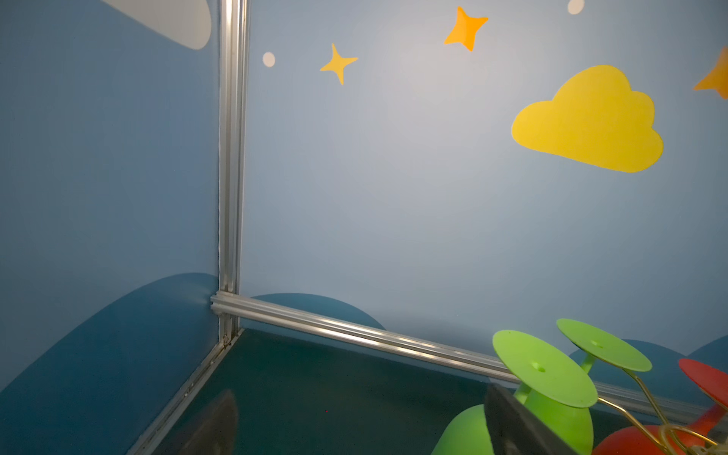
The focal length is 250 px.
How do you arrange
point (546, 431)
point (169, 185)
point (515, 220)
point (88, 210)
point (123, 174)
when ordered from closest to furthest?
1. point (546, 431)
2. point (88, 210)
3. point (123, 174)
4. point (169, 185)
5. point (515, 220)

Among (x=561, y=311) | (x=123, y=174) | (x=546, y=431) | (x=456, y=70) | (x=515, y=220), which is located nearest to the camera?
(x=546, y=431)

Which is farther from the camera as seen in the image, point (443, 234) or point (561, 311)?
point (561, 311)

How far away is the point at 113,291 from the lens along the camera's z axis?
32.7 cm

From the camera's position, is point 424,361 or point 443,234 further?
point 424,361

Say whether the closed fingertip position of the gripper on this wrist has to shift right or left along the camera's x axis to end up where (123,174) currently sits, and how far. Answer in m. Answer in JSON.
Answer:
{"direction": "left", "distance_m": 0.284}

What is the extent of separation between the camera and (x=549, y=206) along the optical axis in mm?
469

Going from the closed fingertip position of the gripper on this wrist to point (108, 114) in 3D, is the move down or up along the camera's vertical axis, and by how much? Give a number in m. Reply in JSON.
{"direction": "up", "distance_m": 0.193}

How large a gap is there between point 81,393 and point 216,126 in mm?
399

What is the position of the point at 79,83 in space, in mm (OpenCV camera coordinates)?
(-270, -155, 249)

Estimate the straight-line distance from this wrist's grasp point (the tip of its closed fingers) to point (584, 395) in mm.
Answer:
185

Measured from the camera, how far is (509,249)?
1.654 ft

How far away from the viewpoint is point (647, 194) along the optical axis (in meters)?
0.448

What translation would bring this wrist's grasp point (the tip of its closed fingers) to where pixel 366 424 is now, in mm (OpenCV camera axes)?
(15, 226, 350)

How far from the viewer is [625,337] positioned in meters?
0.548

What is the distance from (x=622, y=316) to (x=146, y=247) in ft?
2.880

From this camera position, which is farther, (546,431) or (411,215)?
(411,215)

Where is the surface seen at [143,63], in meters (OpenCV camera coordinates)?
(-0.255, -0.210, 0.304)

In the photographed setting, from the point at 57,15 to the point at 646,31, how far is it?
70.1 centimetres

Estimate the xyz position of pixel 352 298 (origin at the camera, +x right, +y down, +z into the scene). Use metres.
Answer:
(-0.013, 0.097, 0.576)

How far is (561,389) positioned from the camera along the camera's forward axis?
180mm

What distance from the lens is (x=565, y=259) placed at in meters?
0.501

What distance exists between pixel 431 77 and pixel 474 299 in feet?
1.331

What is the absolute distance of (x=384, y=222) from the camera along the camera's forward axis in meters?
0.508

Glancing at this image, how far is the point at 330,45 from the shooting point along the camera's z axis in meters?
0.416

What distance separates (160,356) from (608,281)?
2.741 ft

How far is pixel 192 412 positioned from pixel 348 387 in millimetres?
260
